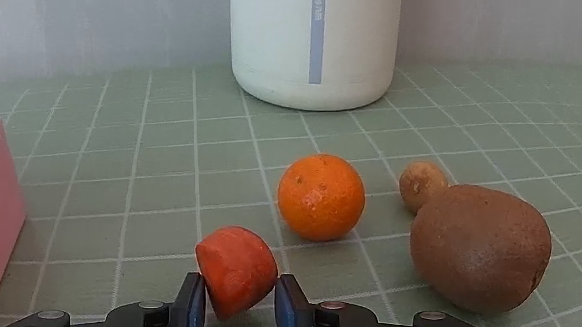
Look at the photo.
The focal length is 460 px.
> How wide should I open the fingers to get around the small orange located at <320, 190>? I need it in cm. Roughly is fine. Just the number.
4
